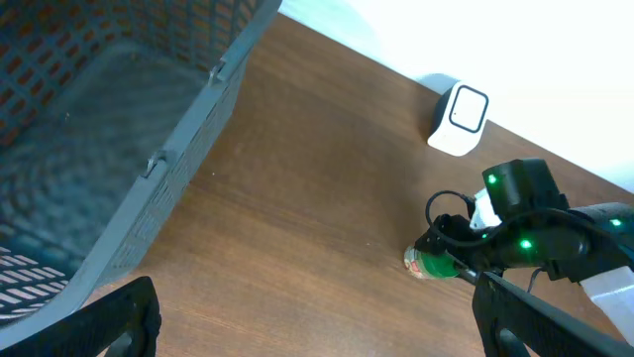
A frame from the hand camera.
<question>Taking depth into account, what's the distance between the point at x=133, y=262 and the point at x=170, y=237? Answer in inches.</question>
<answer>3.7 inches.</answer>
<question>Which of the point at x=133, y=262 and the point at x=354, y=35 is the camera farther from?</question>
<answer>The point at x=354, y=35.</answer>
<question>How far into the scene is the point at x=281, y=314, counting from the camera? Answer in inches.</question>
<answer>20.0 inches.</answer>
<question>need distance the point at x=210, y=118 to the point at x=281, y=314
Answer in inches.</question>
<answer>13.2 inches.</answer>
<question>Distance from the point at x=578, y=216 to the point at x=354, y=35? Answer in inches.</question>
<answer>21.1 inches.</answer>
<question>I'd like the distance from the camera to the point at x=578, y=216. Answer in inches.</question>
<answer>12.7 inches.</answer>
